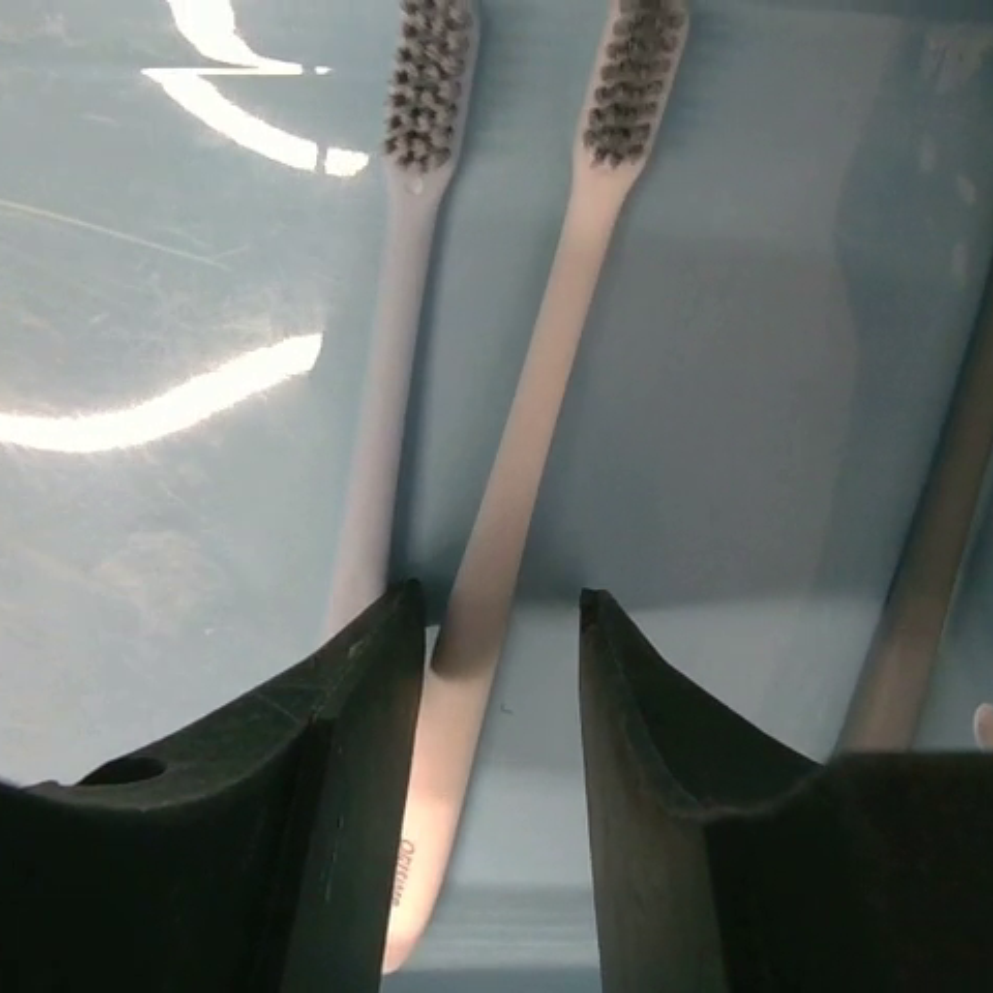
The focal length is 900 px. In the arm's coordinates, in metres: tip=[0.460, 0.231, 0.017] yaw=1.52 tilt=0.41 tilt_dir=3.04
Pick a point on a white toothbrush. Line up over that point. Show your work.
White toothbrush: at (549, 352)
Going straight down, the gripper lands at: (496, 603)
Gap right in the image: about 0.009 m
Gap up in the image: about 0.044 m
Image right, in the arm's axes = (cos(yaw), sin(yaw)) = (cos(1.52), sin(1.52)) = (0.051, 0.999)
Image up, in the arm's axes = (-sin(yaw), cos(yaw)) = (-0.999, 0.051)
Move = gap right * image right + gap up * image up = 0.009 * (0.051, 0.999) + 0.044 * (-0.999, 0.051) = (-0.043, 0.011) m
Target = tip + move = (0.460, 0.231) + (-0.043, 0.011) = (0.417, 0.242) m
Distance to move = sqrt((-0.043)^2 + 0.011^2) = 0.044 m
Lined up already (within 0.02 m)? 0.044 >= 0.02, so no
